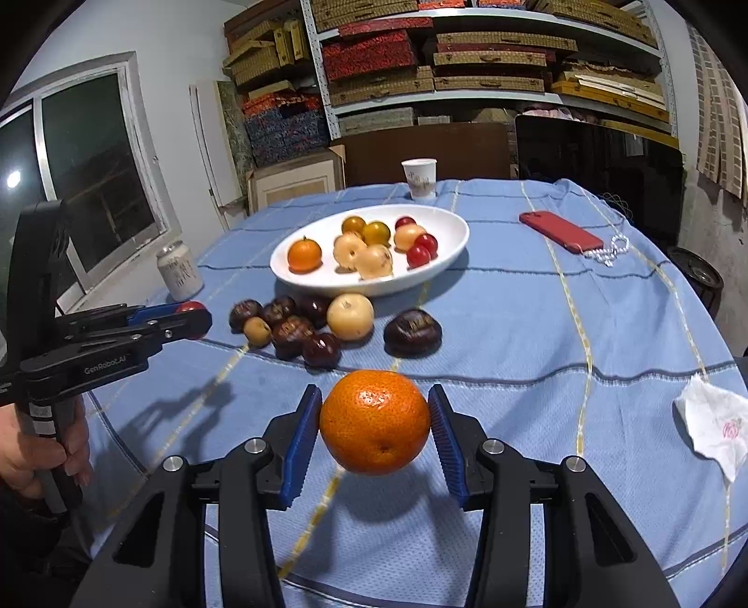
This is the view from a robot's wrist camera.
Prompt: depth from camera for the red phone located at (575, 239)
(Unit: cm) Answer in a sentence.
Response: The depth of the red phone located at (575, 239) is 32.9 centimetres.

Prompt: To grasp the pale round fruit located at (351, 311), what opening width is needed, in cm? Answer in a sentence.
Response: The estimated width of the pale round fruit located at (351, 311) is 4.0 centimetres.

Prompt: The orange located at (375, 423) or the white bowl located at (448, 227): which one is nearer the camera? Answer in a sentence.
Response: Between the orange located at (375, 423) and the white bowl located at (448, 227), the one more in the foreground is the orange.

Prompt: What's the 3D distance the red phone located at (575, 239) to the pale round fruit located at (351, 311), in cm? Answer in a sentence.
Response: The red phone located at (575, 239) and the pale round fruit located at (351, 311) are 33.5 centimetres apart.

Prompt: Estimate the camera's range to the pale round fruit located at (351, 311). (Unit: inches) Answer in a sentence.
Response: The camera is separated from the pale round fruit located at (351, 311) by 9.6 inches.

